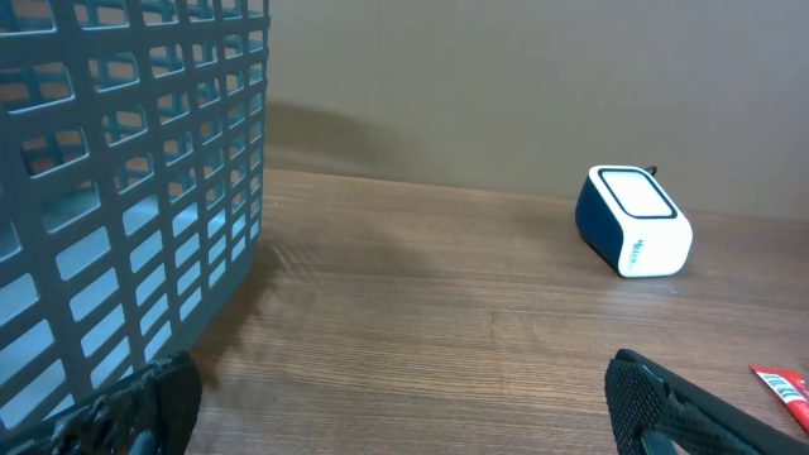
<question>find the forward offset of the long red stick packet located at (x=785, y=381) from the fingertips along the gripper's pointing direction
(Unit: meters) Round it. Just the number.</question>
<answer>0.18</answer>
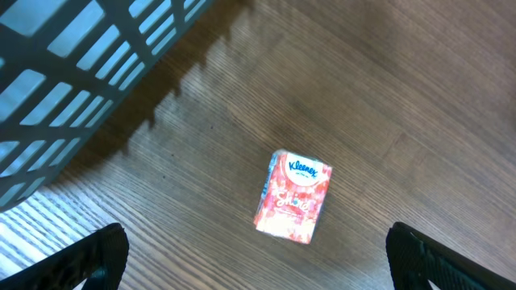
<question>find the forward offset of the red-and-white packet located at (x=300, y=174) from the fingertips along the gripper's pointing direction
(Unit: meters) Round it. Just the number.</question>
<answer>0.13</answer>
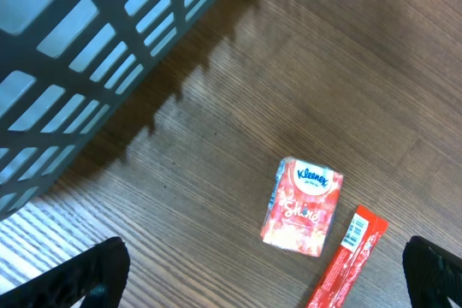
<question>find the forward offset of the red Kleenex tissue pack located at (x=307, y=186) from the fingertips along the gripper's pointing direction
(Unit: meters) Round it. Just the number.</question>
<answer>0.13</answer>
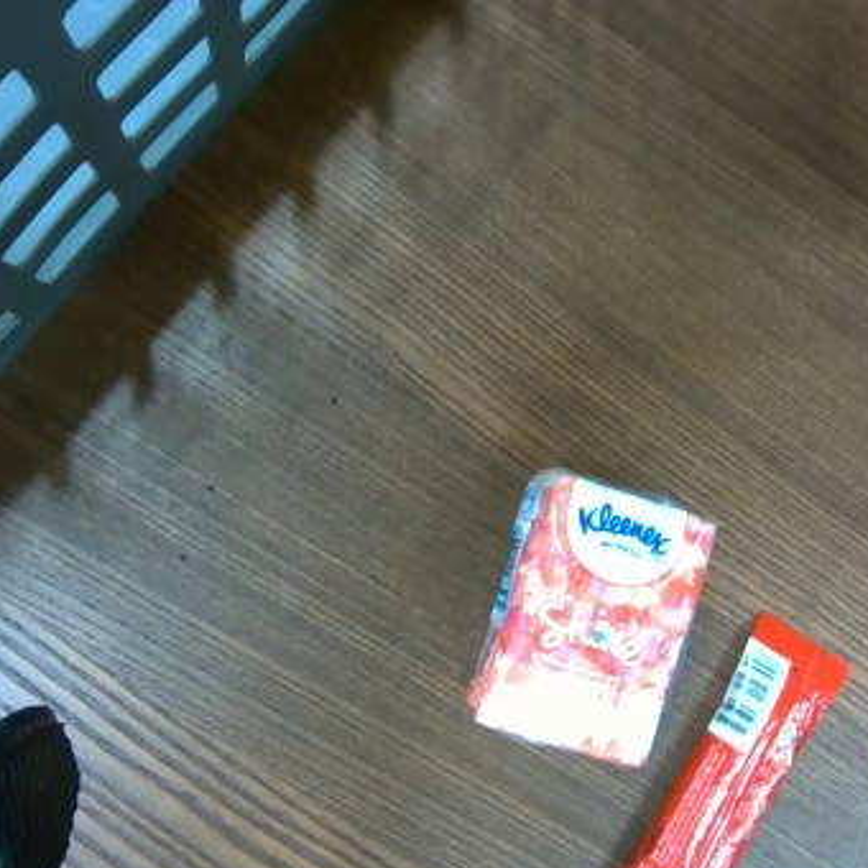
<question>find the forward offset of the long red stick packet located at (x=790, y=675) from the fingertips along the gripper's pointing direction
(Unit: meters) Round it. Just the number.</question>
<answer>0.14</answer>
